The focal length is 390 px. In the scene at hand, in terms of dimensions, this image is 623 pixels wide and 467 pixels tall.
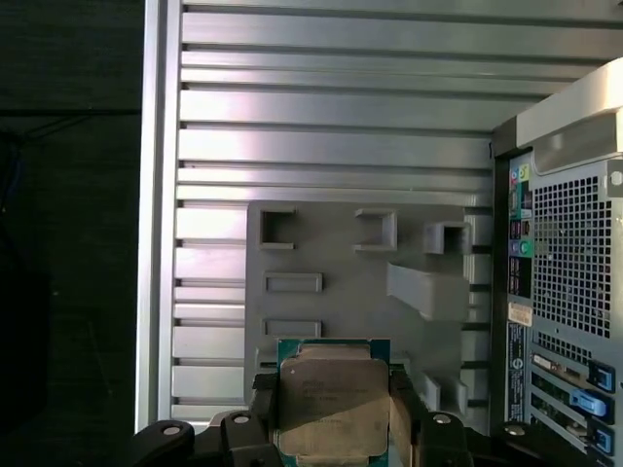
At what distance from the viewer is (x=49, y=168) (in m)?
1.216

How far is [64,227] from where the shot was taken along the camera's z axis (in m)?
1.219

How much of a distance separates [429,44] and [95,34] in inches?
49.26

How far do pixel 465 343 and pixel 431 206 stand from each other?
0.478 ft

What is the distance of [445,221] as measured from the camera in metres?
0.389

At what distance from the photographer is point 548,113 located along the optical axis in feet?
0.972

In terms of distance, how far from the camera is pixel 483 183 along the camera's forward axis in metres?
0.398

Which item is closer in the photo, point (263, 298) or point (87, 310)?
point (263, 298)

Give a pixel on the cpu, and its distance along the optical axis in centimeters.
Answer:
(331, 399), 14.9 centimeters

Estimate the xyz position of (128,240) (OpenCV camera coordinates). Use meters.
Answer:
(-0.574, 0.010, 1.223)

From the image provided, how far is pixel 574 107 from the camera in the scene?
267mm

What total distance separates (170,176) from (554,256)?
357 millimetres

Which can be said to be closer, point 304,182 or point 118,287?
point 304,182

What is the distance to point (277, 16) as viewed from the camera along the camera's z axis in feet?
1.289

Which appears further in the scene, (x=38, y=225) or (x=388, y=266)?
(x=38, y=225)

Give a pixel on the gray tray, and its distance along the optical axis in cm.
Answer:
(331, 252), 38.6 cm

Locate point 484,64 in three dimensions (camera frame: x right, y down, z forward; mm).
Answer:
(181, -180, 398)

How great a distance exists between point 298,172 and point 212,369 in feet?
0.711

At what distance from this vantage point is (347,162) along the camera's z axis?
39.4 cm
